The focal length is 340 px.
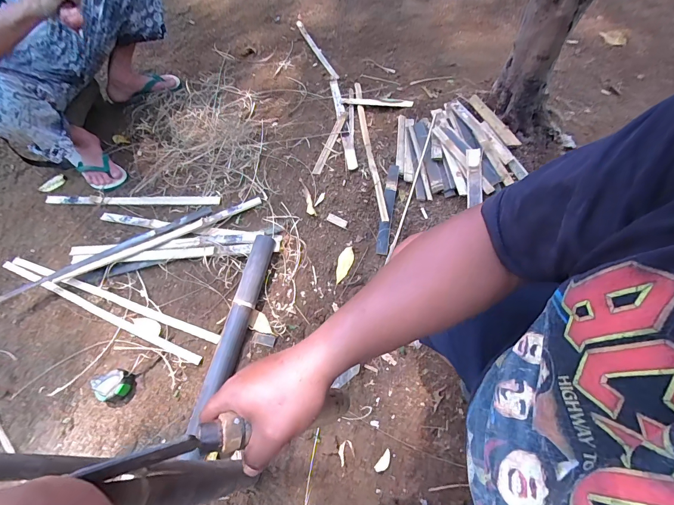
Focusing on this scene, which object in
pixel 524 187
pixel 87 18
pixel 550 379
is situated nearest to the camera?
pixel 550 379

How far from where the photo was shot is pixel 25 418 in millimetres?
792

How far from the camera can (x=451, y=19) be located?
4.659ft

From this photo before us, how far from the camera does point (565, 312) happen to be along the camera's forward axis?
0.750 ft

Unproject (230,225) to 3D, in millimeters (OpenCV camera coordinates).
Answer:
(-311, -79, 986)

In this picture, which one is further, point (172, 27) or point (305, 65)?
point (172, 27)

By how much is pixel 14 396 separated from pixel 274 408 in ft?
3.064

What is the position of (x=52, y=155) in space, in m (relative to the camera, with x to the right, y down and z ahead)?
(-0.741, -0.253, 0.881)

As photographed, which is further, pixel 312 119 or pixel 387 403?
pixel 312 119

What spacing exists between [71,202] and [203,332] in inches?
26.17

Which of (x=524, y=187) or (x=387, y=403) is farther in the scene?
(x=387, y=403)

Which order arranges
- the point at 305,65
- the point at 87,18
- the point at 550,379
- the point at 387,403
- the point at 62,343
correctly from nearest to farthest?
the point at 550,379
the point at 387,403
the point at 62,343
the point at 87,18
the point at 305,65

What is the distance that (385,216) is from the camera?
2.795 feet

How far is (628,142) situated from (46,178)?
148.5 cm

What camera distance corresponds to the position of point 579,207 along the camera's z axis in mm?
230

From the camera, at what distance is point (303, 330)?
0.836m

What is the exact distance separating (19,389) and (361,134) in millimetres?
1126

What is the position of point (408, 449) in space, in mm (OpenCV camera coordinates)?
(152, 418, 717)

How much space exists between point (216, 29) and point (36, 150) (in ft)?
3.161

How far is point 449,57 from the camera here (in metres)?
1.220

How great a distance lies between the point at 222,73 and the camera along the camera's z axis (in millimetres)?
1330

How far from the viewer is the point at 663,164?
0.182 meters

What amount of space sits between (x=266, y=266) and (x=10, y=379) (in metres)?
0.683
